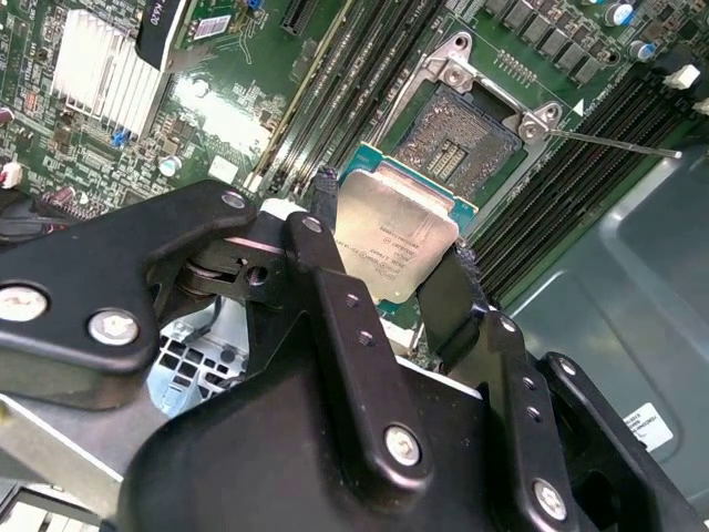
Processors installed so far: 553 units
**Question:** The open socket at [464, 131] is how far from the camera? Give it in centimeters. Number only.
**Answer:** 21.5

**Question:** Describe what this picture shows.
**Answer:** A black mechanical gripper holds a processor near an open socket on a green circuit board.

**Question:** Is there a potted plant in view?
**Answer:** No

**Question:** does the cpu at [392, 255] sit further than 30 cm away from the lens
Return a boolean.
**Answer:** false

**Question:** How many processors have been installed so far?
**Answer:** 553 units

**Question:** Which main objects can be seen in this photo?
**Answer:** Black gripper, processor, circuit board, open socket, memory slots, heatsink

**Question:** So how far is the open socket at [464, 131] from the cpu at [392, 255]? Give it in centimeters. Number only.
**Answer:** 9.9

